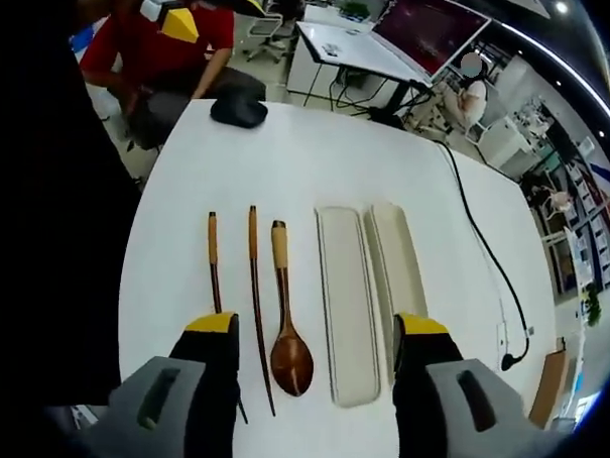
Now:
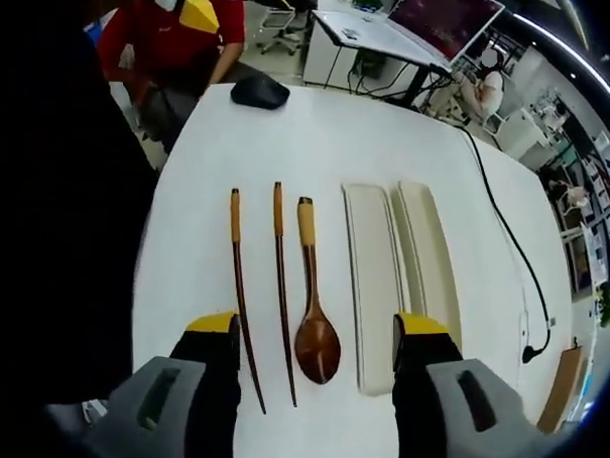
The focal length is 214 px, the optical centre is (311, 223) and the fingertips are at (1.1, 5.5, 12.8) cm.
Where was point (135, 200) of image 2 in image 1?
[121, 213]
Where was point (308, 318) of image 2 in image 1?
[281, 336]
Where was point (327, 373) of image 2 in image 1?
[301, 387]
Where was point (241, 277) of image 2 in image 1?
[218, 297]
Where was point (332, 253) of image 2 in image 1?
[304, 275]
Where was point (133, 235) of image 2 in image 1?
[120, 247]
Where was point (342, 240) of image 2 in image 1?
[314, 262]
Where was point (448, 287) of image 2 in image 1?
[419, 306]
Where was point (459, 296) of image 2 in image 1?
[429, 314]
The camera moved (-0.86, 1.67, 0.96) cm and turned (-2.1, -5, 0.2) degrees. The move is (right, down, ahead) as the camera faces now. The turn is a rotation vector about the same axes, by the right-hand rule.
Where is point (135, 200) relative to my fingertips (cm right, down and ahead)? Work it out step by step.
Same point in image 1: (121, 213)
Lens distortion: too large to triangulate
Depth ≈ 17.3 cm
Right of the camera ≈ -19.1 cm
Down from the camera ≈ -2.5 cm
Offset = (right, down, depth) - fingertips = (-19.1, -2.5, 17.3) - (1.1, 5.5, 12.8) = (-20.2, -8.0, 4.5) cm
Between the fingers? no
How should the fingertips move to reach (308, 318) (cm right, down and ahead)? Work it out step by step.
Same point in image 1: (281, 336)
Lens distortion: too large to triangulate
Depth ≈ 17.6 cm
Right of the camera ≈ -0.3 cm
Down from the camera ≈ 8.4 cm
Offset = (right, down, depth) - fingertips = (-0.3, 8.4, 17.6) - (1.1, 5.5, 12.8) = (-1.4, 2.9, 4.8) cm
Between the fingers? no
